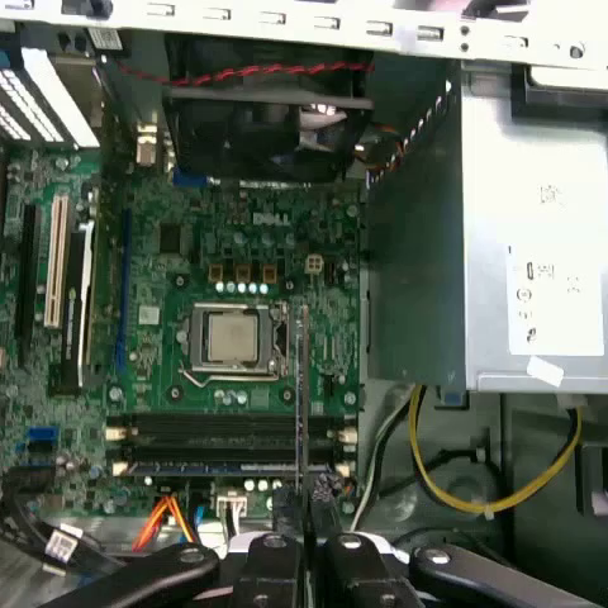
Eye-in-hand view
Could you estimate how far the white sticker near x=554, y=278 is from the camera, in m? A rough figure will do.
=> 0.22
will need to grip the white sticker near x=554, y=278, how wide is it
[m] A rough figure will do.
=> 0.04
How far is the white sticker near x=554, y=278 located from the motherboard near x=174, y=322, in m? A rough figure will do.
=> 0.23
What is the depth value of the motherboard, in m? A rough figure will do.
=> 0.35
